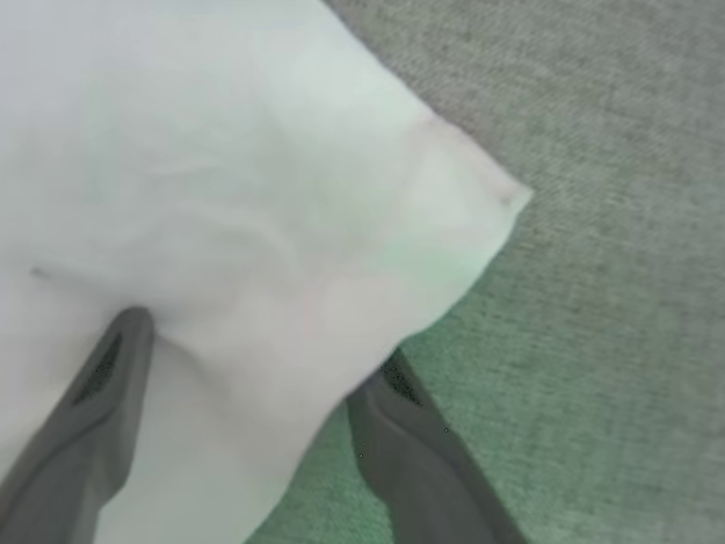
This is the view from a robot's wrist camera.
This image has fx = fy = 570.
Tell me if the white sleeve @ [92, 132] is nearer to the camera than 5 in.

yes

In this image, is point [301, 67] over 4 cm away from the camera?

yes

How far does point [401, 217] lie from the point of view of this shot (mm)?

97 mm

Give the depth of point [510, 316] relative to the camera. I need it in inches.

4.5 in

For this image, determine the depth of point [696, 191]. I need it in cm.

12.2 cm

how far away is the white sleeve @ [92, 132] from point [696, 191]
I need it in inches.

4.4 in

